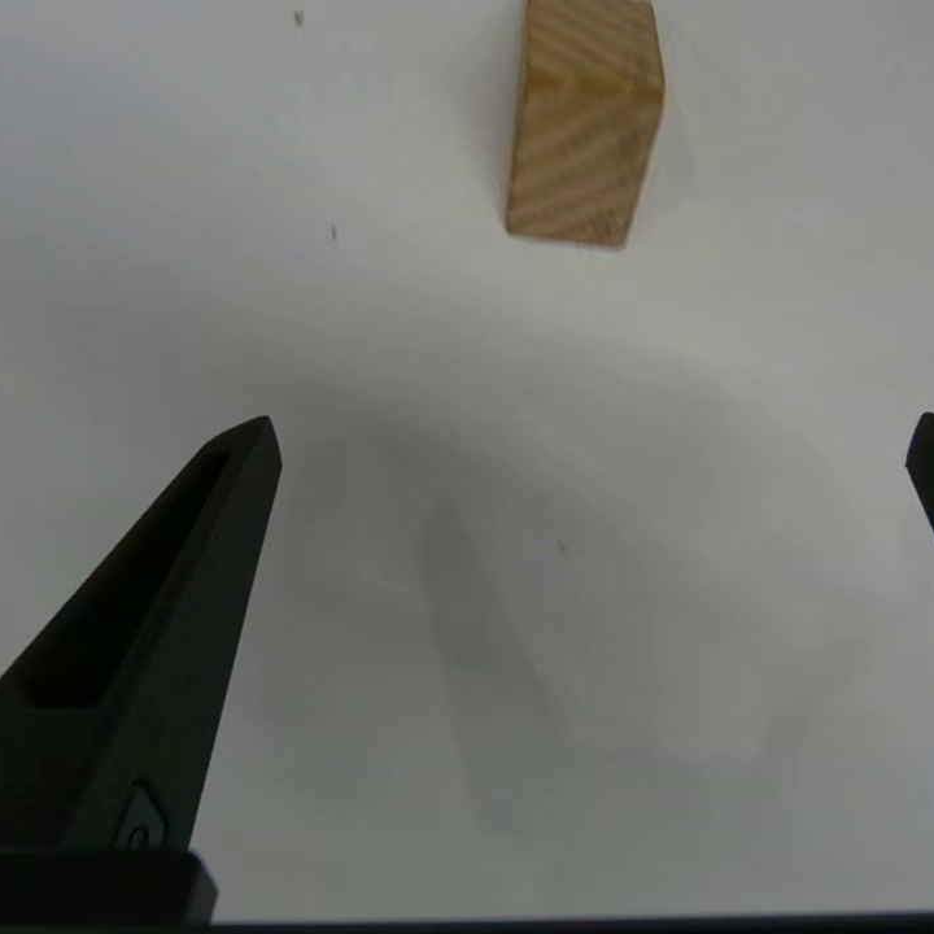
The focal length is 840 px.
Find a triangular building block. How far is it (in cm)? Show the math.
Pixel: (584, 125)
Edges: (515, 114), (658, 127)
Size in pixels = √((658 - 515)² + (127 - 114)²) = 144 px
Physical size ≈ 2.6 cm
Depth = focal length × physical size / size in pixels = 840 × 2.6 / 144 = 15.2 cm
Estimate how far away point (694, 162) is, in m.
0.172
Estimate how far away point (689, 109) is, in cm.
17.0
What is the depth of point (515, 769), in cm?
19.0
